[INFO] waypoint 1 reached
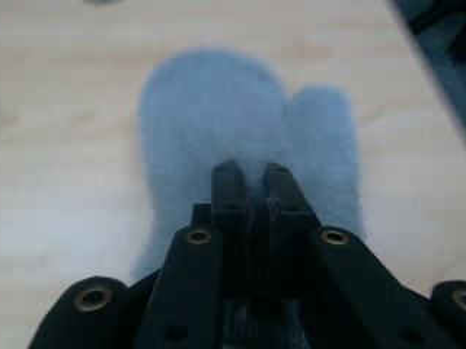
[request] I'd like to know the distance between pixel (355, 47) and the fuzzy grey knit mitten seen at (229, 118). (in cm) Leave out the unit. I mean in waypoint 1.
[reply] 16.1
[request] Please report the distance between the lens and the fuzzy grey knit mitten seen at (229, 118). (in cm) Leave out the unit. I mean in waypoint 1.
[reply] 13.4
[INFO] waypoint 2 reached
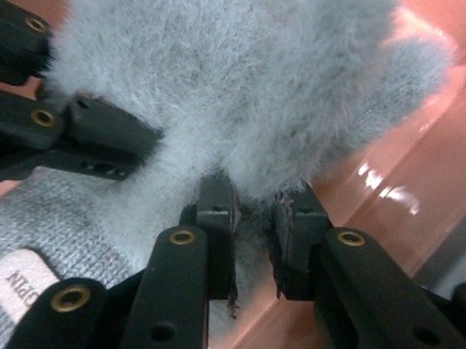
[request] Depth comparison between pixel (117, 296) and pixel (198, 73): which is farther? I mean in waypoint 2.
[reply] pixel (198, 73)
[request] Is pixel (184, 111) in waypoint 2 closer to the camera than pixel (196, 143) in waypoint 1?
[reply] Yep
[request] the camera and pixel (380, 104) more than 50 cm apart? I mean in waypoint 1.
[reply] Nope
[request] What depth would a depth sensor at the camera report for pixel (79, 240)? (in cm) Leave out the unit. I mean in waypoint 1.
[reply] 15.3
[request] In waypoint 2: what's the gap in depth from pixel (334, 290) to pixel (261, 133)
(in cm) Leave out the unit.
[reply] 2.2
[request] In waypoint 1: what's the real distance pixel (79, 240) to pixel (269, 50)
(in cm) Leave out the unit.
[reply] 18.5
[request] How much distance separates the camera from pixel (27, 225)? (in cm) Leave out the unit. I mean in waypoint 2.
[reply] 12.2
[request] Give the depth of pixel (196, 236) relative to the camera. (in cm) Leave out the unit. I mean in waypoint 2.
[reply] 6.8
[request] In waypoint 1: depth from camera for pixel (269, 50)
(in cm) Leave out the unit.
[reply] 23.9
